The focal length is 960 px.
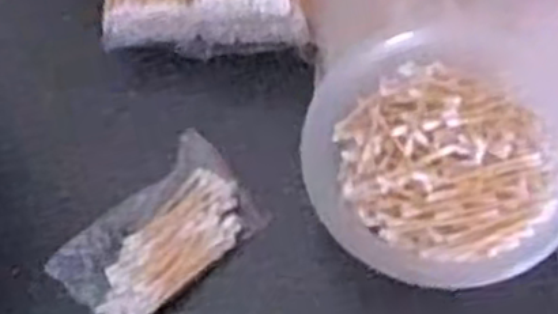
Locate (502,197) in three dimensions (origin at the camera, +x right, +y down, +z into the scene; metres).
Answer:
(0.129, 0.024, 0.545)

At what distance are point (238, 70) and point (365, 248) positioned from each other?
0.607 feet

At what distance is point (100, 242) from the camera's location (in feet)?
1.917

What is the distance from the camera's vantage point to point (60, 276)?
57.9 centimetres

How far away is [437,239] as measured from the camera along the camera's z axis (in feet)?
1.786

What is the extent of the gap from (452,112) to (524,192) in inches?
2.54

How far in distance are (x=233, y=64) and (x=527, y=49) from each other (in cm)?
20.1

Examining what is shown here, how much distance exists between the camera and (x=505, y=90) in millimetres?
594

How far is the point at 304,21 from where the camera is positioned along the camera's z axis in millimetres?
638

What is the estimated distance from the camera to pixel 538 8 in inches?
23.93

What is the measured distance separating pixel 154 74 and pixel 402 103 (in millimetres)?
184

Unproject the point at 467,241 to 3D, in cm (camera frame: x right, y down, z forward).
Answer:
(10.7, 4.8, 54.0)

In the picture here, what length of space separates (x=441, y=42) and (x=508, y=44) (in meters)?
0.044

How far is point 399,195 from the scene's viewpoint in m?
0.555

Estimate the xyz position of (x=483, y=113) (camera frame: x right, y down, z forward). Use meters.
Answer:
(0.125, -0.026, 0.575)

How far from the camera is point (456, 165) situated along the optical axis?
557mm

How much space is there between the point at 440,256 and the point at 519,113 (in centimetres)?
10.6

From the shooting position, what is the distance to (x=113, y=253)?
58.3cm
